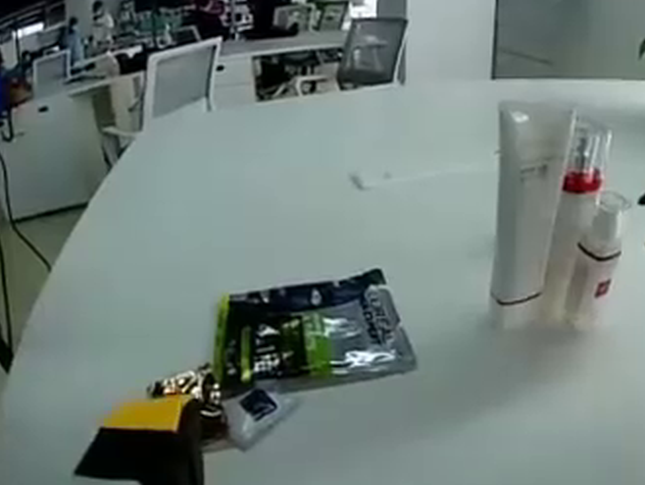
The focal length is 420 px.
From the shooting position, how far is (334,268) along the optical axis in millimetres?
416

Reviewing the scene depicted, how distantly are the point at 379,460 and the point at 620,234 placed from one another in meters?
0.228

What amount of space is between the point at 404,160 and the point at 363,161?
6.5 cm

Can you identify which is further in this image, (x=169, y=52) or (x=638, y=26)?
(x=638, y=26)

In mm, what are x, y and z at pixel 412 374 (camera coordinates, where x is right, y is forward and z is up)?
(63, 293, -99)

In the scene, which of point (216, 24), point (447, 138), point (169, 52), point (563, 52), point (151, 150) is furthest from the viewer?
point (216, 24)

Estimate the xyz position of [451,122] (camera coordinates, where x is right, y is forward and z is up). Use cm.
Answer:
(25.1, 76.7, 23.8)

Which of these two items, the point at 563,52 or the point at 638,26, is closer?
the point at 638,26

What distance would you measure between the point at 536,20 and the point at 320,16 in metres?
1.934

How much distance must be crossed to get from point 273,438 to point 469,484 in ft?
0.430

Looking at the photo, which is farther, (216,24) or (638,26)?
(216,24)

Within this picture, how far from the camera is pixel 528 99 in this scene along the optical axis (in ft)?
2.959

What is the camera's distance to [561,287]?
0.943 feet

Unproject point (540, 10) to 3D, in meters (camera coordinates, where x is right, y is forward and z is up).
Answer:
(1.746, 2.755, 1.987)

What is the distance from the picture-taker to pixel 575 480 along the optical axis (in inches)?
7.48

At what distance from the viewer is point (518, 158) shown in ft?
0.760

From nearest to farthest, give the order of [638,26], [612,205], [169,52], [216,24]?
[612,205]
[169,52]
[638,26]
[216,24]

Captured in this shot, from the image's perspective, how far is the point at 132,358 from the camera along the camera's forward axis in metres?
0.340

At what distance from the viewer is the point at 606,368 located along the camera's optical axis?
0.252 metres

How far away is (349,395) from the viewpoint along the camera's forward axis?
0.940 ft

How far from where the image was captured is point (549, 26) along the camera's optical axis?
8.885ft

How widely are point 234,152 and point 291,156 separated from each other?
12.5 centimetres

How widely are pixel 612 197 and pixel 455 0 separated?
2.895 metres
